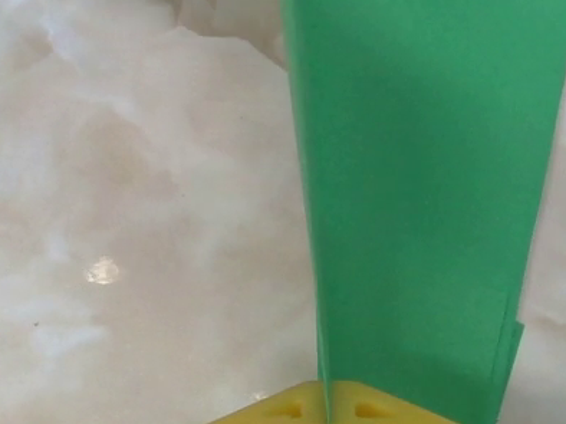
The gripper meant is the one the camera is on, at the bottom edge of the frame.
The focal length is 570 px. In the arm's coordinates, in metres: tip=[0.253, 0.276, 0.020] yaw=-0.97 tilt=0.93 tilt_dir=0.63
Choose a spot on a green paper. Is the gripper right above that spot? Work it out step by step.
Green paper: pixel (430, 22)
Where the gripper would land: (335, 418)
Offset right in the picture ≈ 0.025 m
Offset up in the picture ≈ 0.090 m
Picture right, in the arm's axes = (cos(yaw), sin(yaw)) = (cos(-0.97), sin(-0.97)) = (0.565, -0.825)
Picture up, in the arm's axes = (-sin(yaw), cos(yaw)) = (0.825, 0.565)
Move = offset right * picture right + offset up * picture up = 0.025 * (0.565, -0.825) + 0.090 * (0.825, 0.565) = (0.088, 0.030) m
New position = tip + move = (0.253, 0.276) + (0.088, 0.030) = (0.341, 0.306) m
Distance to move = sqrt(0.088^2 + 0.030^2) = 0.093 m
Lined up (within 0.02 m)? 0.093 >= 0.02, so no
